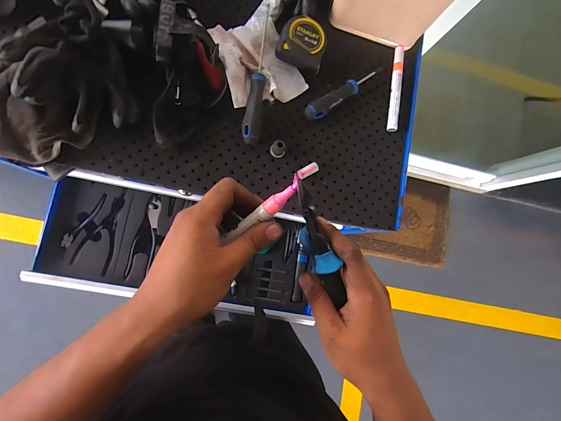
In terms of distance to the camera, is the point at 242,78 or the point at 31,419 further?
the point at 242,78

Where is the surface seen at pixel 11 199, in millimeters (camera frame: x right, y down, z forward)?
(-1124, -44, 1119)

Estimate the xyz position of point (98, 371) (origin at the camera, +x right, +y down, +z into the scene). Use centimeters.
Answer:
(-13.6, 12.0, 20.3)

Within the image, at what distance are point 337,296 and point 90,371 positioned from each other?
21.7 cm

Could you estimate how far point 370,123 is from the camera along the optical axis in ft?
1.559

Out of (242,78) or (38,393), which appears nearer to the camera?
(38,393)

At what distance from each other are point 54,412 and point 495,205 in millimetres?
2003

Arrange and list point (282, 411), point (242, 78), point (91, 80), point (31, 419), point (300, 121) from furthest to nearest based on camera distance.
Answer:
1. point (300, 121)
2. point (242, 78)
3. point (91, 80)
4. point (282, 411)
5. point (31, 419)

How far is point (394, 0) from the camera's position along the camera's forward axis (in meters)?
0.411

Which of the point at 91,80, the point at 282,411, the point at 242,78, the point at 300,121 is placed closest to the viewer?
the point at 282,411

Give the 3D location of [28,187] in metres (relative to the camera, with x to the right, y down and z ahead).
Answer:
(-1.063, -0.098, 1.135)

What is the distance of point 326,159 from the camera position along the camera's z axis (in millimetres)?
449

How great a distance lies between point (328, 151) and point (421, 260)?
1.263 metres

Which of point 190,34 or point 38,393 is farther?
point 190,34

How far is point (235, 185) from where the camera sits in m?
0.246

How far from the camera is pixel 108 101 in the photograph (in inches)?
14.53

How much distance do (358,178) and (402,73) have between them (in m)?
0.190

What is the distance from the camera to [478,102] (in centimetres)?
167.0

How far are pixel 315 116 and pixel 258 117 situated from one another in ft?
0.285

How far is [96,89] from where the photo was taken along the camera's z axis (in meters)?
0.353

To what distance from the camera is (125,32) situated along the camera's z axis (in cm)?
36.3

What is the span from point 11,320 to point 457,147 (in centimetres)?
231.7

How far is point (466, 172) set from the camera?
5.066 ft
